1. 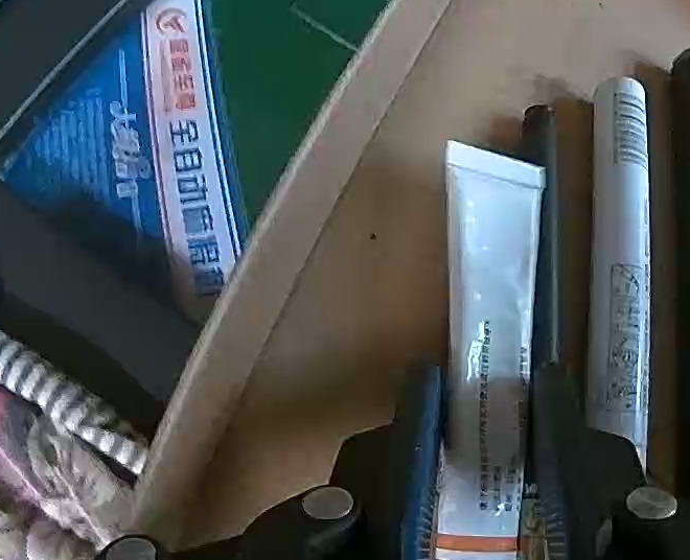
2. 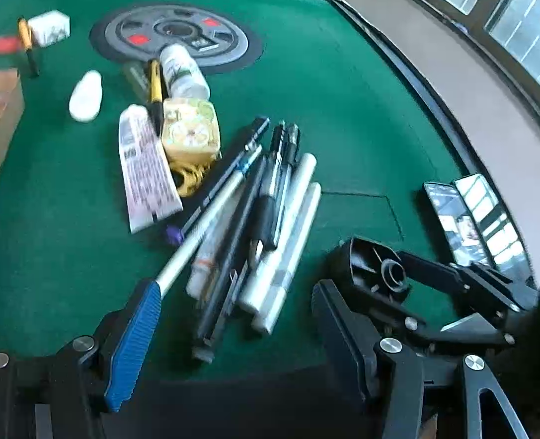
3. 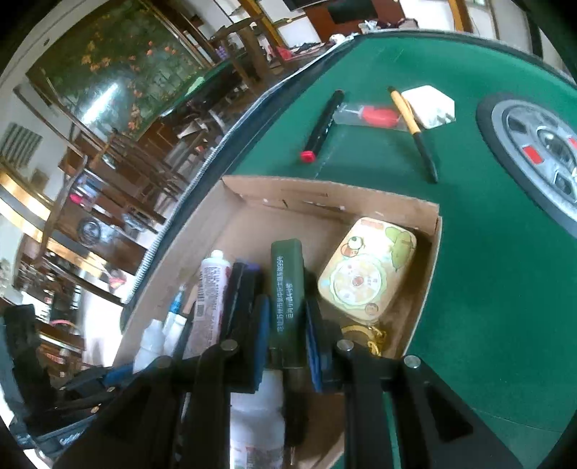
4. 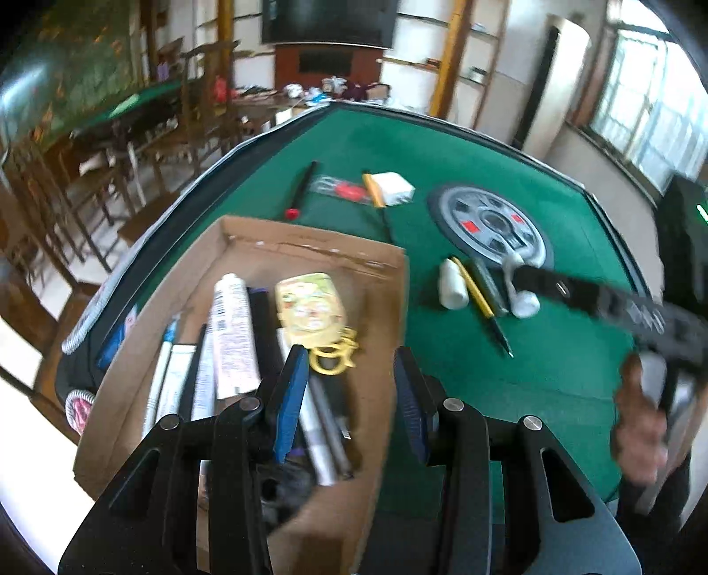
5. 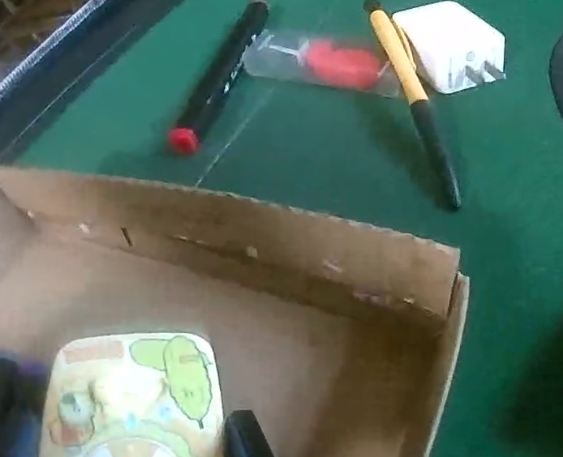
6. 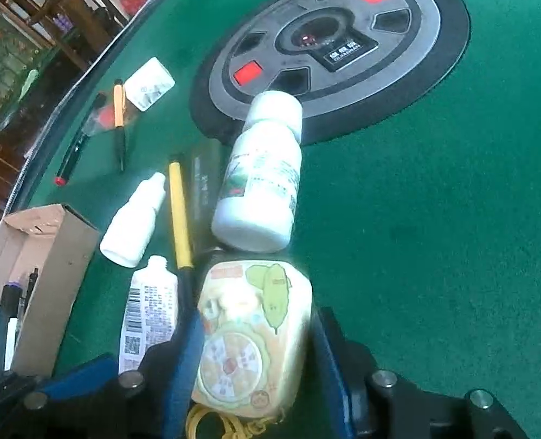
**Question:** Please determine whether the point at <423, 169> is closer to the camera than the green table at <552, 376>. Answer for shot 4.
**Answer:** no

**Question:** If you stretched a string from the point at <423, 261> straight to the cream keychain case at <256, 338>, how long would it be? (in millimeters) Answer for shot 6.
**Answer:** From the point at <423, 261> to the cream keychain case at <256, 338> it is 70 mm.

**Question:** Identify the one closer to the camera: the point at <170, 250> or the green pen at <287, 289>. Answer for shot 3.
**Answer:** Between the point at <170, 250> and the green pen at <287, 289>, the one more in the foreground is the green pen at <287, 289>.

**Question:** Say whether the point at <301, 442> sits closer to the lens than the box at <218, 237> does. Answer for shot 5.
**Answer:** yes

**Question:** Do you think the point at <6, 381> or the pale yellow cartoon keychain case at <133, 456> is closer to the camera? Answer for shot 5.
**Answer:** Between the point at <6, 381> and the pale yellow cartoon keychain case at <133, 456>, the one that comes first in depth is the pale yellow cartoon keychain case at <133, 456>.

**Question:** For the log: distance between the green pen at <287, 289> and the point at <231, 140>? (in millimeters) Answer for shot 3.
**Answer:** The segment joining the green pen at <287, 289> and the point at <231, 140> has a length of 292 mm.

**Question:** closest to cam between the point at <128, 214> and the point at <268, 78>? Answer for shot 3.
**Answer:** Comparing how far the point at <128, 214> and the point at <268, 78> are from the camera, the nearer is the point at <268, 78>.

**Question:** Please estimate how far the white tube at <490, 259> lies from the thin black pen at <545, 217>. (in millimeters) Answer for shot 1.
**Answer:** The Euclidean distance from the white tube at <490, 259> to the thin black pen at <545, 217> measures 20 mm.

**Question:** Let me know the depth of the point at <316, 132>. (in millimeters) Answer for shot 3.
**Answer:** By my estimate, the point at <316, 132> is 225 mm from the camera.

